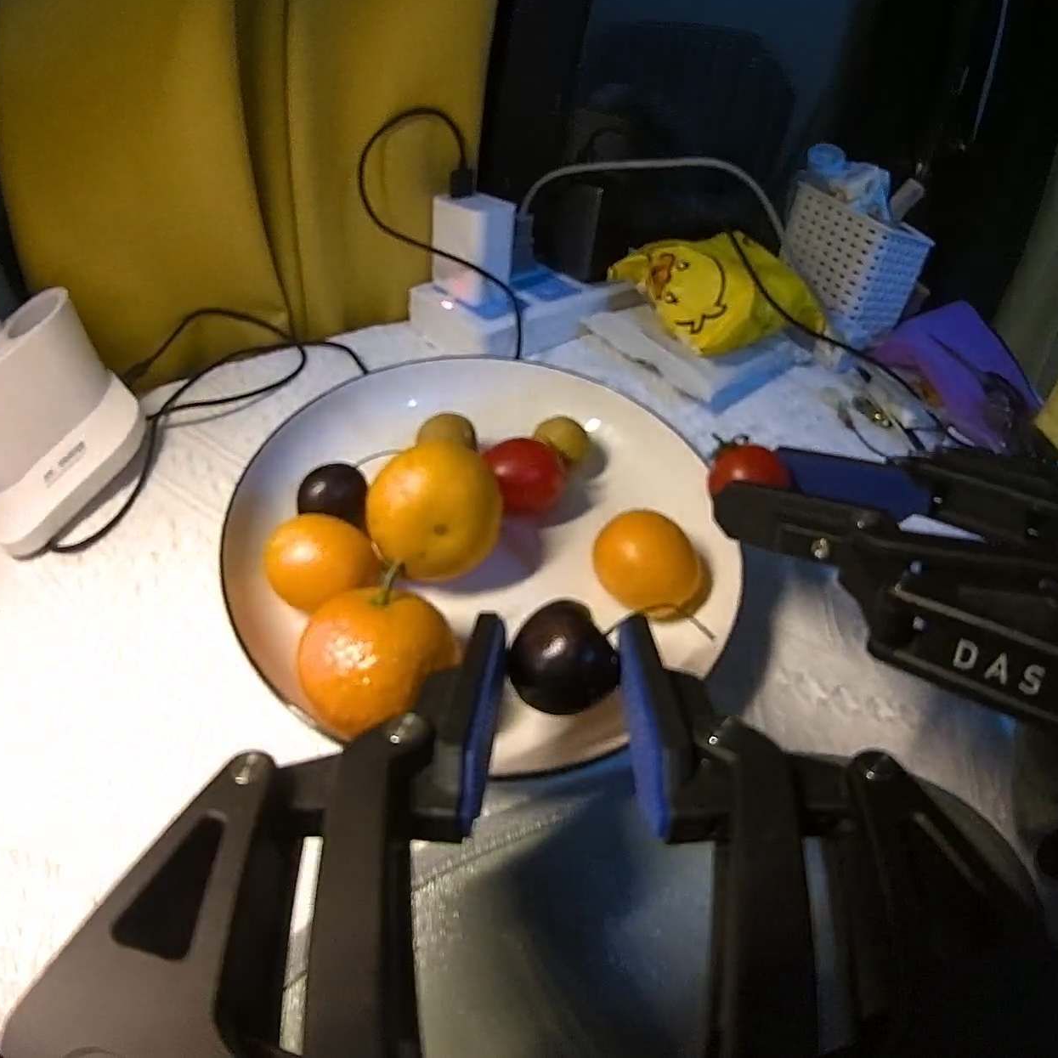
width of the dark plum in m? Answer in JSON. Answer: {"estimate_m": 0.024}
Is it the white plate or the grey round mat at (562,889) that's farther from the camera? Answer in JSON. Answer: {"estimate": "white plate"}
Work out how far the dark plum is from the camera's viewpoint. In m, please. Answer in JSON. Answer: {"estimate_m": 0.111}
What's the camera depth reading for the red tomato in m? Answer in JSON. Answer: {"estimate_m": 0.182}
